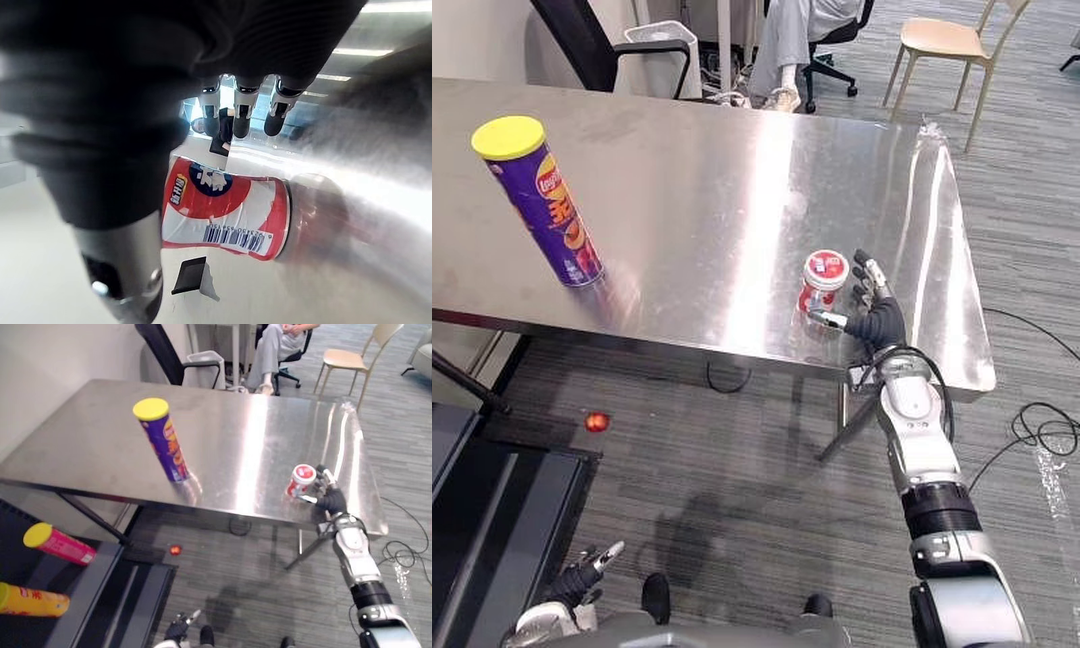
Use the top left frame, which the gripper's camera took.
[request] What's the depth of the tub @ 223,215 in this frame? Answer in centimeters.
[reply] 15.4 centimeters
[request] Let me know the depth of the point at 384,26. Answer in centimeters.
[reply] 12.1 centimeters
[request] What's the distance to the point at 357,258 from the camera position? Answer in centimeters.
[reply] 11.4 centimeters
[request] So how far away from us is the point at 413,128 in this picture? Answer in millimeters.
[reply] 97 millimeters
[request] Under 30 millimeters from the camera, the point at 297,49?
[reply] no
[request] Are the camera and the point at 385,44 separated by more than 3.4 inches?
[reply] yes
